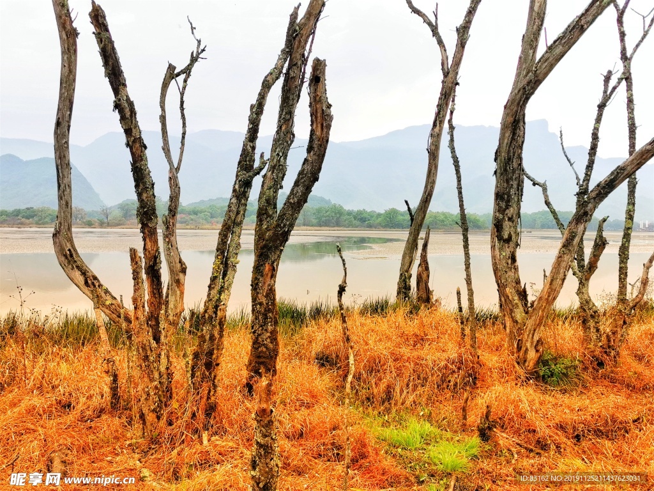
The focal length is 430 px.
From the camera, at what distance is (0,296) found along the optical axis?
825cm

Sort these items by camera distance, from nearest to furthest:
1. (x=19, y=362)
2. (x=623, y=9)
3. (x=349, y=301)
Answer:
1. (x=19, y=362)
2. (x=623, y=9)
3. (x=349, y=301)

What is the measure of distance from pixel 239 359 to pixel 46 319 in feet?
10.3

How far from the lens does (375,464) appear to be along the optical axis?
9.01 ft

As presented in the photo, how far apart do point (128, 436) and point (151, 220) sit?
1480 mm

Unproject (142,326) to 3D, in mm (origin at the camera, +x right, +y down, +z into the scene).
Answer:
(-1250, 548, 2895)

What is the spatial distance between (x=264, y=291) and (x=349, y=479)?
1.31 meters

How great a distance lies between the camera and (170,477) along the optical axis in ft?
8.20

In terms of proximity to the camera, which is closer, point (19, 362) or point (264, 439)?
point (264, 439)

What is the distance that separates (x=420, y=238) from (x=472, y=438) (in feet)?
82.5

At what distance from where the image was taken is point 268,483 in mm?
2027

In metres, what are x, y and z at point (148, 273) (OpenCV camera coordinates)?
(-1.25, 0.20, 2.99)

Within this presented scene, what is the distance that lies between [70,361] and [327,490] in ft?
9.33

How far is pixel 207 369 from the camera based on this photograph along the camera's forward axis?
3145mm

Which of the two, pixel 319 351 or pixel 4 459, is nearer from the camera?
pixel 4 459

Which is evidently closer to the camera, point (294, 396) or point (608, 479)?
point (608, 479)

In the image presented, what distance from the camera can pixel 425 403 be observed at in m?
3.86

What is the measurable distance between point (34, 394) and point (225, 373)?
4.71ft

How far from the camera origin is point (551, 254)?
19.1m

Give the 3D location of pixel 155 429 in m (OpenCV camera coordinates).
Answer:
(-1.15, 1.24, 2.87)

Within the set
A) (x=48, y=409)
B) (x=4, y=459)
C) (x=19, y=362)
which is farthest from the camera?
(x=19, y=362)

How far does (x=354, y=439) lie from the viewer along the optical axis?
9.58ft

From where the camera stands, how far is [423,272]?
20.1ft
